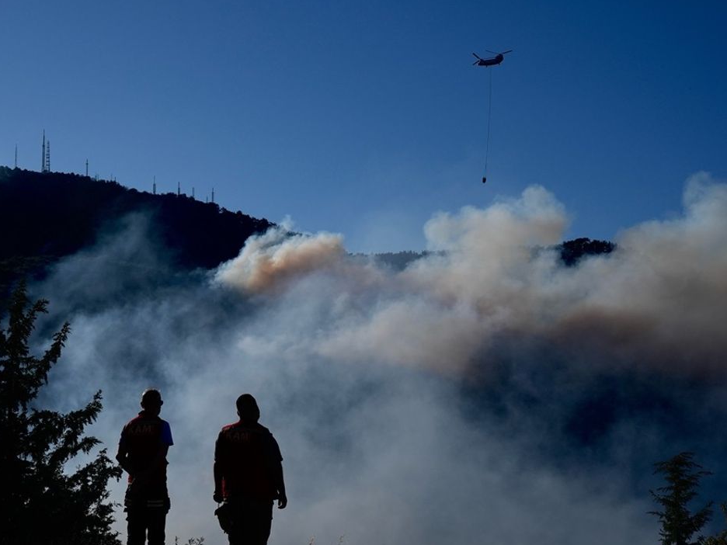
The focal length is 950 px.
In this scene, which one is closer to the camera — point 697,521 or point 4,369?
point 4,369

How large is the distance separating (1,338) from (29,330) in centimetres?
111

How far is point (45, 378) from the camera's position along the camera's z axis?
1121 inches

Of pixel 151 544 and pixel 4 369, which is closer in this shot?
pixel 151 544

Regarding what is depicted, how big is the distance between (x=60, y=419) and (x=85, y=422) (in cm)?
144

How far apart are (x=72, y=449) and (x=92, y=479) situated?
149 centimetres

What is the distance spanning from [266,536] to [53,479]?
15.6m

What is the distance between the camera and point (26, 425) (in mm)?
26402

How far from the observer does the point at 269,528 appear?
1112 centimetres

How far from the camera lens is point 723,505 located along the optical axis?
18.6 m

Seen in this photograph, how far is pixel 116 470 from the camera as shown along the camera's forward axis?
31.2m

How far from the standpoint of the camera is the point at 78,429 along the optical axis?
30.8 m

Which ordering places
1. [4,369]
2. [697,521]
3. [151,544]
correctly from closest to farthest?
[151,544] < [4,369] < [697,521]

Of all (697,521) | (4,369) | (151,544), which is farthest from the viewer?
(697,521)

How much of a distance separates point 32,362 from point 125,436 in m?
19.0

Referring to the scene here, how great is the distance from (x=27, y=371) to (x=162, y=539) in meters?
18.9

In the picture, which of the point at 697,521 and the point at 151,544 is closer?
the point at 151,544

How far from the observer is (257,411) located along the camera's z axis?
421 inches

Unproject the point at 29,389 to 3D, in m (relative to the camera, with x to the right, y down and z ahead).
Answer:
(-9.89, 3.46, 27.88)

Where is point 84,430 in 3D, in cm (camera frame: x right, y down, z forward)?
(-934, 528, 3148)

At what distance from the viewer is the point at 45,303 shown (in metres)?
32.9

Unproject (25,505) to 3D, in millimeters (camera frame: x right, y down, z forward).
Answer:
(-8032, 5522, 22319)

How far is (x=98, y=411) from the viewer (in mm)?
32549
